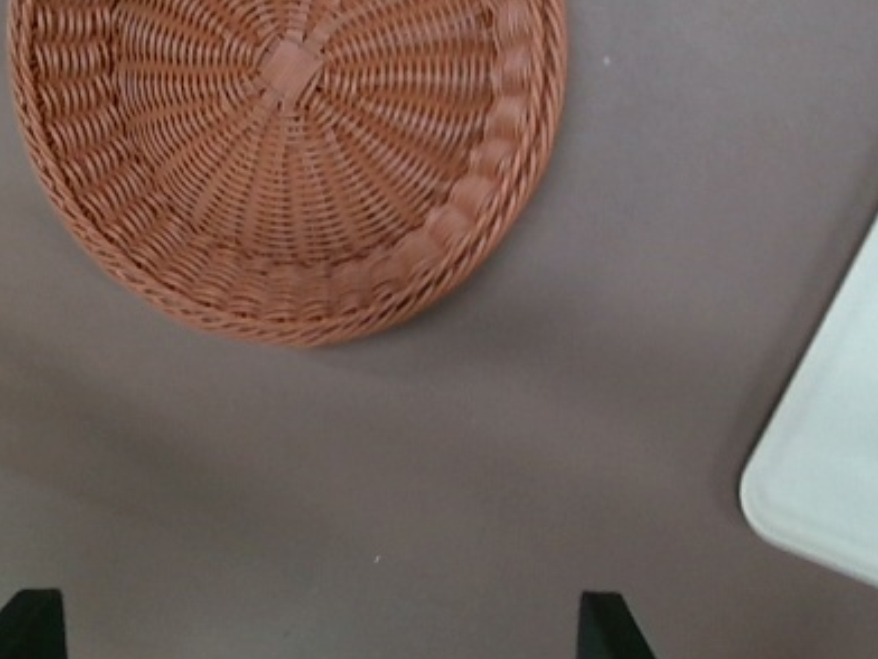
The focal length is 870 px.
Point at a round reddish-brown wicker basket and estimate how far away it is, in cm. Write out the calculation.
Pixel: (290, 19)
Edge pixels: (12, 59), (565, 59)
Apparent size = 565 - 12 = 553 px
Actual size ~ 28.9 cm
Depth = focal length * actual size / apparent size = 870 * 28.9 / 553 = 45.5 cm
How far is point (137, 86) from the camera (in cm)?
49.9
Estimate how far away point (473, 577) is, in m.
0.545
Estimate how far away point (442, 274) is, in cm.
45.0
